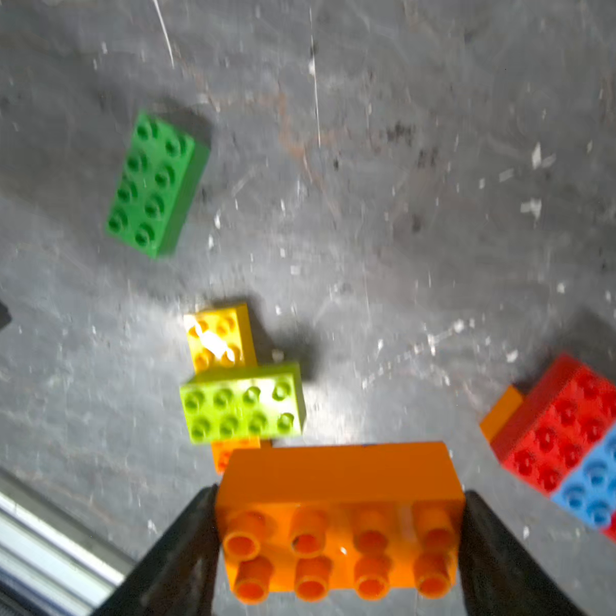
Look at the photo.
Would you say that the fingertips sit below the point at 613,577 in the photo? No.
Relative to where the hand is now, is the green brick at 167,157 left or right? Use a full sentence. Horizontally, the green brick at 167,157 is offset from the gripper to the left.
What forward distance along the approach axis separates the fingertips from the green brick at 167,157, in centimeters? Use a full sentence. In the gripper's forward direction, the gap from the tips to the green brick at 167,157 measures 13.0 cm.
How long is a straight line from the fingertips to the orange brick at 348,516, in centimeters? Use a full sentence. Right now, the orange brick at 348,516 is 1.1 cm from the gripper tips.
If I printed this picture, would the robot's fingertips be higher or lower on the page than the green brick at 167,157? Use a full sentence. The robot's fingertips are lower in the picture.
